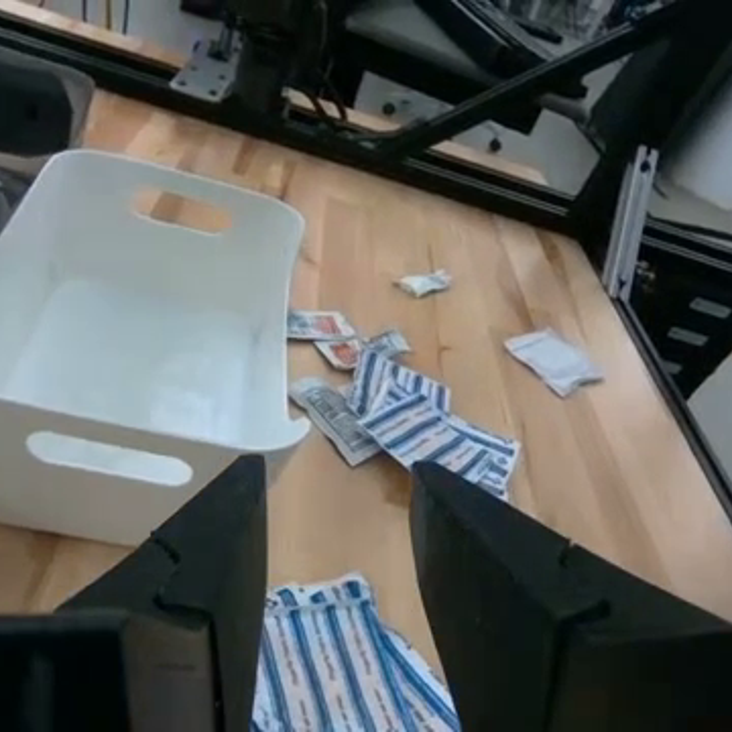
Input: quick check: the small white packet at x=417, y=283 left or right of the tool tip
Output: right
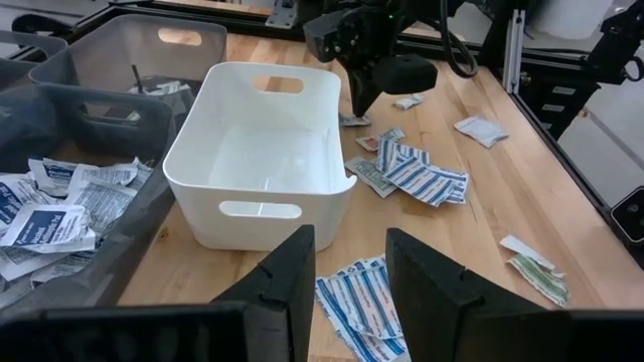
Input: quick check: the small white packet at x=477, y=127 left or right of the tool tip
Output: right
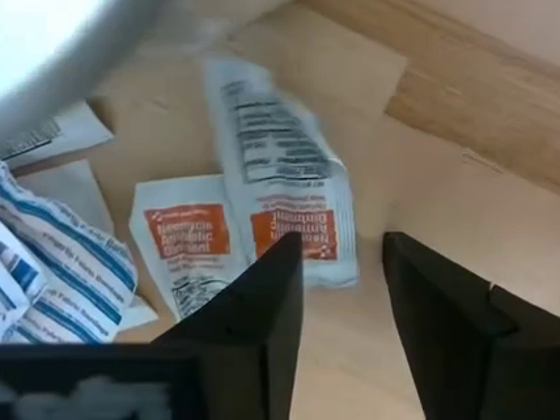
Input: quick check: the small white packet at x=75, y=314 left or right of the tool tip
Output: left
